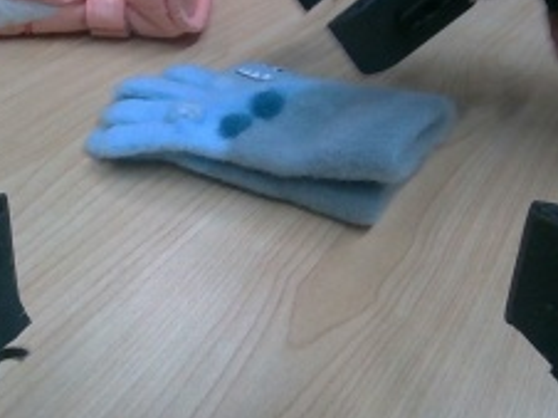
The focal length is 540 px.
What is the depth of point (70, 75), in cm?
28.2
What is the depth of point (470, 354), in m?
0.155
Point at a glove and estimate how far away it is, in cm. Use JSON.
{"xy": [319, 144], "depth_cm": 19.3}
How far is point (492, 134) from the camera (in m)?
0.244
